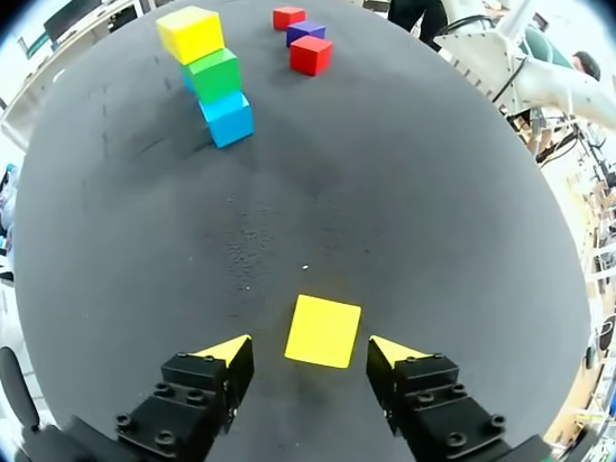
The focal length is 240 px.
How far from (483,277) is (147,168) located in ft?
0.91

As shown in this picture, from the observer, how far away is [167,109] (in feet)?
0.57

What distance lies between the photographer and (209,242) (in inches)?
5.46

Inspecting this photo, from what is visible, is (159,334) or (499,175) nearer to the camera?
(159,334)

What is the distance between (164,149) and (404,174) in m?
0.19

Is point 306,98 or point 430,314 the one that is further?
point 306,98

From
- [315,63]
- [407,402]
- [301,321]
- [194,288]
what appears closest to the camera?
[407,402]

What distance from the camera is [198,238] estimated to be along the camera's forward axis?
0.456 ft

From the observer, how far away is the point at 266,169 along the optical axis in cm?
15.8

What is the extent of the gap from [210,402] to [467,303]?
0.559 ft

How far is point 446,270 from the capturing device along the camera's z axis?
0.14m

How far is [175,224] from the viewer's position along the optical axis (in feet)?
0.46

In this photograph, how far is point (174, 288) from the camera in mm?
127

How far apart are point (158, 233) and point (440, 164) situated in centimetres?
22.5

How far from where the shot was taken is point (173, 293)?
0.13 meters

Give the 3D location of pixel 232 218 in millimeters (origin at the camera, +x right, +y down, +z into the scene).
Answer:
(-48, -9, 145)

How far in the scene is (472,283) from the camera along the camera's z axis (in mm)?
144

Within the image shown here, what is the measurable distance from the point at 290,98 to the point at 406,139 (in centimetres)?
10.6

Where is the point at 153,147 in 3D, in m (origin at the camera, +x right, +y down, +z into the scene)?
(-0.129, -0.073, 0.159)

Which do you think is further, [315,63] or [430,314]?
[315,63]

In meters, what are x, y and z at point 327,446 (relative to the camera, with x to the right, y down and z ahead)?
(0.012, 0.135, 0.102)

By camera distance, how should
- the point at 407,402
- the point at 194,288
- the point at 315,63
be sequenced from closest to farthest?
the point at 407,402 → the point at 194,288 → the point at 315,63

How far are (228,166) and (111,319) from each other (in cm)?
14.0
